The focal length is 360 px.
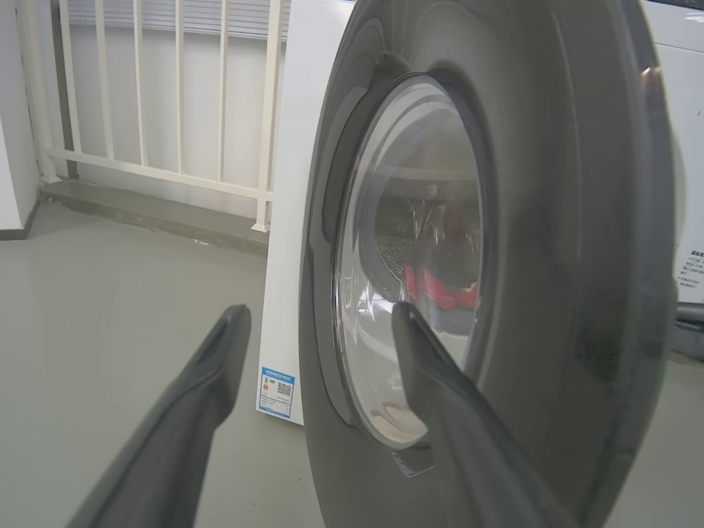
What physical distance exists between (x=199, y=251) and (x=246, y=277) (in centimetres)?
33.5

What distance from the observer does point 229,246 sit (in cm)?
157.6

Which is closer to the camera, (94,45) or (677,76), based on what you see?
(677,76)

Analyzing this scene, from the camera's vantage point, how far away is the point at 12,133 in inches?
48.66

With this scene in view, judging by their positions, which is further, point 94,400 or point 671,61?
point 94,400

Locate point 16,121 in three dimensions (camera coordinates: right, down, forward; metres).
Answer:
(-1.314, -0.568, 1.271)

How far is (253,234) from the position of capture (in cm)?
159.7

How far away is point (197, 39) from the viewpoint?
4.452 ft

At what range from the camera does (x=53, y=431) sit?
589 mm

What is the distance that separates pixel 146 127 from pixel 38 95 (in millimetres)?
470

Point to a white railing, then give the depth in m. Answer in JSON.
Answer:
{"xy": [180, 96], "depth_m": 1.414}

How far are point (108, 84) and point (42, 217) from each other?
709 millimetres

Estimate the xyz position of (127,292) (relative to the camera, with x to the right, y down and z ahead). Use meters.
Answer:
(-0.728, 0.095, 1.091)

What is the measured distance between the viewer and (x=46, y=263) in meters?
1.171

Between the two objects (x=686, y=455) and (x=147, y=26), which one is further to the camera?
(x=147, y=26)

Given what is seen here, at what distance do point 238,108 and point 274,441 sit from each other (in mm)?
1272

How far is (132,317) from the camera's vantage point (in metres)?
0.973

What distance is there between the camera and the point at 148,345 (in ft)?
2.873
